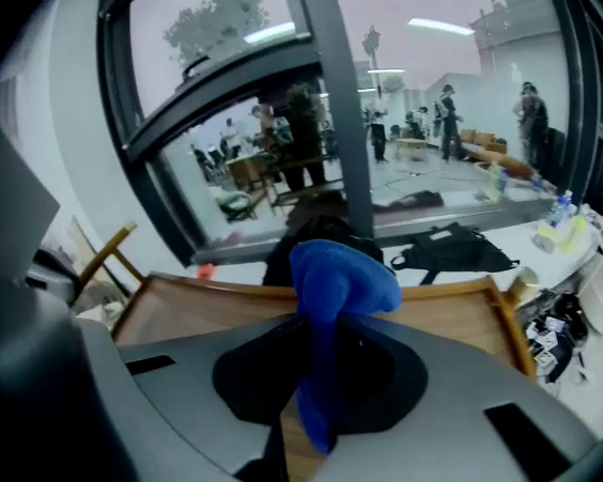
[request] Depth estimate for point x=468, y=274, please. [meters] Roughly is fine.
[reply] 0.35 m
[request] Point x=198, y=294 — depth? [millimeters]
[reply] 250 mm
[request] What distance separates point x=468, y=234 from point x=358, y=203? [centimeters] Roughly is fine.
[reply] 42 cm
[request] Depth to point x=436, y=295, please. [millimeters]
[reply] 127 mm
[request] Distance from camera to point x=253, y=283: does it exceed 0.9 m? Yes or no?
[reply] no
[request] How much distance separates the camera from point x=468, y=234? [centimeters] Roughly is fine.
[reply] 38 cm
